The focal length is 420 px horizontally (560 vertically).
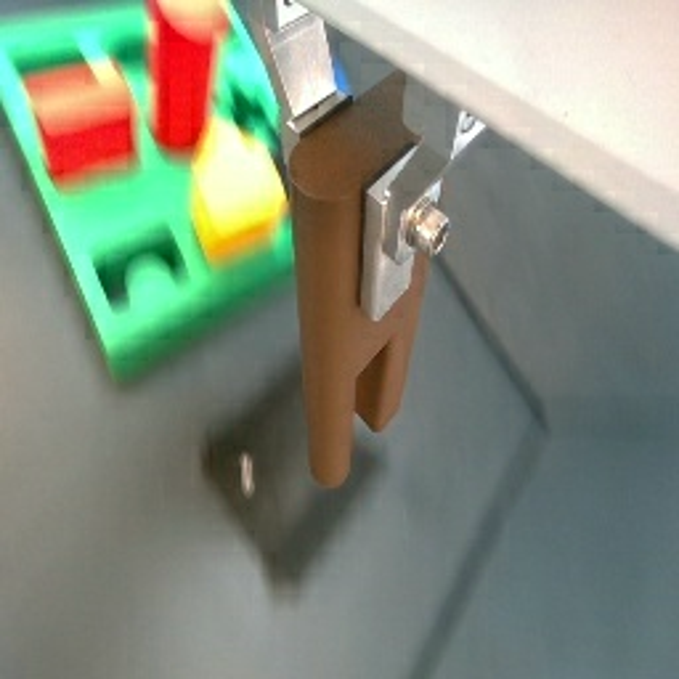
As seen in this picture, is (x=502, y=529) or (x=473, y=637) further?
(x=502, y=529)

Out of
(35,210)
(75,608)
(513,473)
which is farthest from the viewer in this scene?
(513,473)

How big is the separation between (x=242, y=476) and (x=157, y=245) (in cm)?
16.0

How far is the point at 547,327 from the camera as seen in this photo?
0.474 metres

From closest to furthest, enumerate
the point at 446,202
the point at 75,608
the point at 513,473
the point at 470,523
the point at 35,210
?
the point at 75,608 < the point at 35,210 < the point at 470,523 < the point at 513,473 < the point at 446,202

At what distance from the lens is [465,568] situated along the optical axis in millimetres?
400

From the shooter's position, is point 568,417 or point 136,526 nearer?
point 136,526

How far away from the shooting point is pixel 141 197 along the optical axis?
13.30 inches

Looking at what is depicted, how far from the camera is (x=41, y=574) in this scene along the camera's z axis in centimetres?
28.1

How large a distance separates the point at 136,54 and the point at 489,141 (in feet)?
1.240

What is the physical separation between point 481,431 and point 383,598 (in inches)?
7.12

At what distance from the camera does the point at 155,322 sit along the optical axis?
0.311 meters

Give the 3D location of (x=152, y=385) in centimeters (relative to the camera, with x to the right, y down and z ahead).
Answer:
(-15.0, 2.9, 34.4)

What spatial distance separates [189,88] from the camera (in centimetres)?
32.6

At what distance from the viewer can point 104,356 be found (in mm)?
338

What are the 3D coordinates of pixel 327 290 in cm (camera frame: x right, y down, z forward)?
(-0.1, -1.2, 14.0)

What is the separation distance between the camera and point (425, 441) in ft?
1.402

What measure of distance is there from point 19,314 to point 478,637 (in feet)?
1.418

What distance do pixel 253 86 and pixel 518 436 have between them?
40.9cm

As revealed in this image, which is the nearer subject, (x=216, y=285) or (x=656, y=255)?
(x=216, y=285)

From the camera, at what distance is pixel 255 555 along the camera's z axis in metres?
0.330

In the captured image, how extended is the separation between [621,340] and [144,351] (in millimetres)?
484

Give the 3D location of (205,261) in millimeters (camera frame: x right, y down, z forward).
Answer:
(-104, -48, 342)
